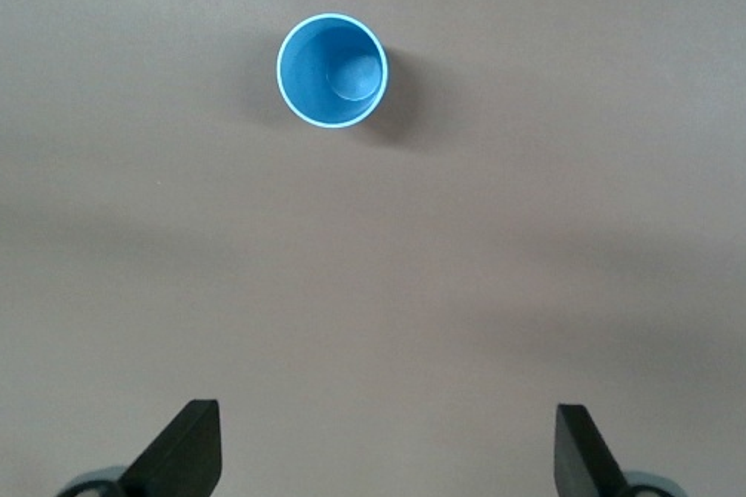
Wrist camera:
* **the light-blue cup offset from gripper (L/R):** Left 0.07 meters
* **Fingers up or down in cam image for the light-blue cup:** Up
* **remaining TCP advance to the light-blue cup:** 0.35 meters
